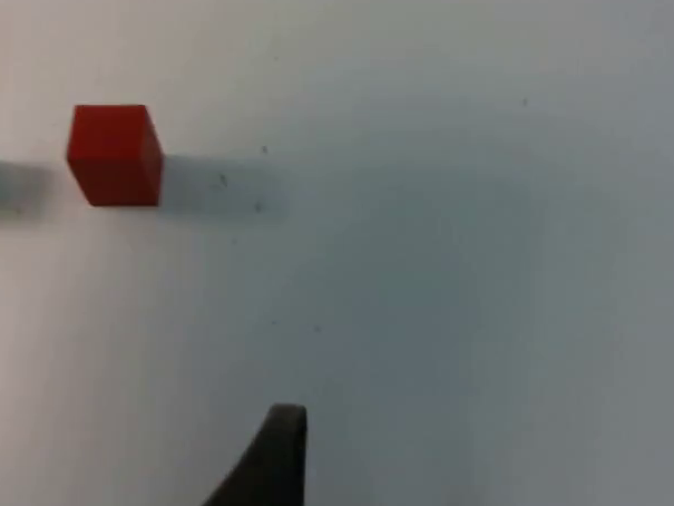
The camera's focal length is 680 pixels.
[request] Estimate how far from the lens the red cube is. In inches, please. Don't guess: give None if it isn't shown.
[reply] 17.9
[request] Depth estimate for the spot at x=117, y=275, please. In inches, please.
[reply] 18.2
